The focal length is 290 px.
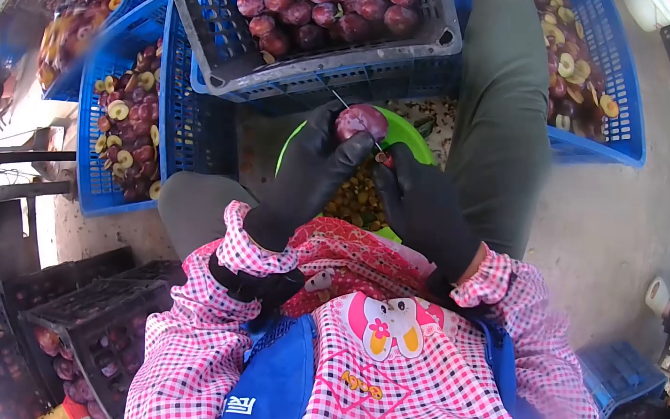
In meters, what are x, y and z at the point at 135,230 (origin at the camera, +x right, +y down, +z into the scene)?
(-0.728, 0.060, 0.870)

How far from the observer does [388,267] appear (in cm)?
35.8

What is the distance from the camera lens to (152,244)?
866mm

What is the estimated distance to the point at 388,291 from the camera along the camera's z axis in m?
0.342

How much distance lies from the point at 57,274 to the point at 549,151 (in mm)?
1195

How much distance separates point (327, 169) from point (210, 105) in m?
0.611

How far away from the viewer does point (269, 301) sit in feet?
1.131

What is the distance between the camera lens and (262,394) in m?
0.183

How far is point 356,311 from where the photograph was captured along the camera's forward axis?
0.275 meters

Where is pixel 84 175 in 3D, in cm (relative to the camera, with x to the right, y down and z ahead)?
(-67.4, -11.7, 55.9)

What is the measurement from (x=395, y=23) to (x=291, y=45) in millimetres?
193

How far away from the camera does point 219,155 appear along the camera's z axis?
71.2 cm

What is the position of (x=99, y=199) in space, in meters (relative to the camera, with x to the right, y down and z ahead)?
(-0.648, -0.048, 0.602)

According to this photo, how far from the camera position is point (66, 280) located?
23.00 inches

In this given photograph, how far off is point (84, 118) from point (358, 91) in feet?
2.442

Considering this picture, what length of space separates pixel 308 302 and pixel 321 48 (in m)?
0.433

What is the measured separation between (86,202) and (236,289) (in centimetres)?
63.4

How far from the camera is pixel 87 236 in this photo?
0.934 meters
